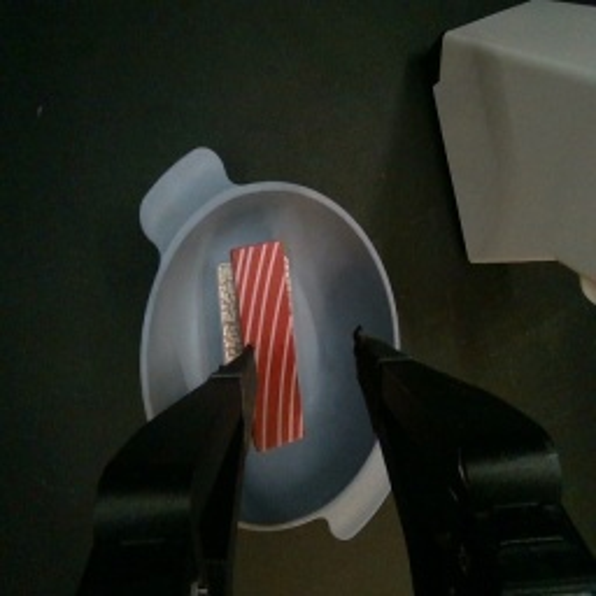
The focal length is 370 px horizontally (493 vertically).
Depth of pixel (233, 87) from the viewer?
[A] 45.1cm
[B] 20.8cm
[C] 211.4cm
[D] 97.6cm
[B]

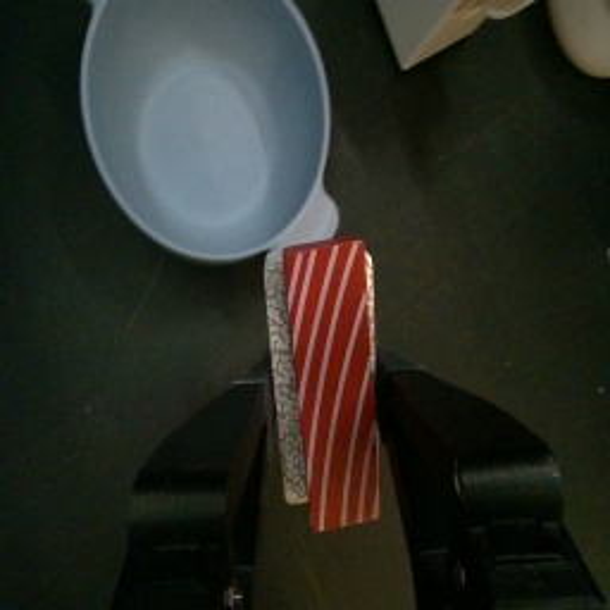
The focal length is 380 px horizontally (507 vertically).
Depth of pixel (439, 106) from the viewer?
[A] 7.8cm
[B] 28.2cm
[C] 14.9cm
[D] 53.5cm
[B]

